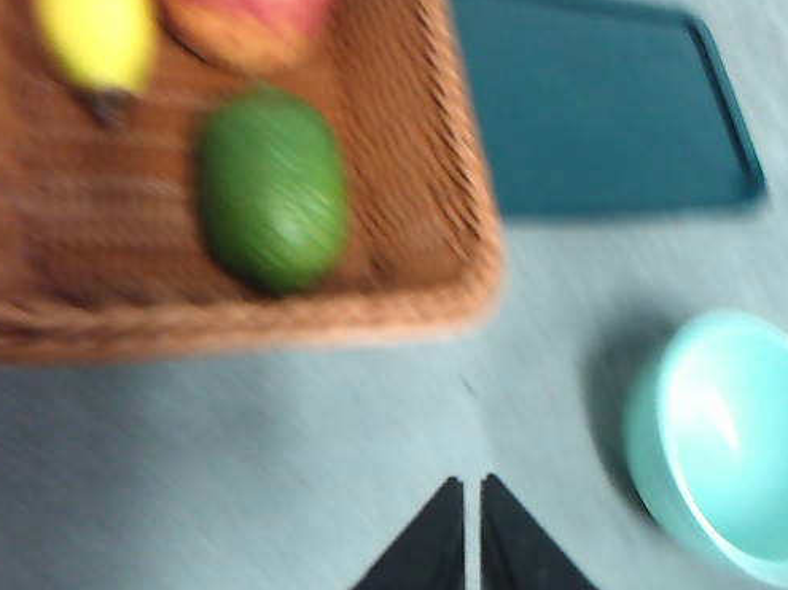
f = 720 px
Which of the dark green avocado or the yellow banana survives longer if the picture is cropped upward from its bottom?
the yellow banana

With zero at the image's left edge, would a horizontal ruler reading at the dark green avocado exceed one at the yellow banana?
yes

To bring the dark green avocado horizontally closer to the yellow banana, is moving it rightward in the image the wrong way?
yes

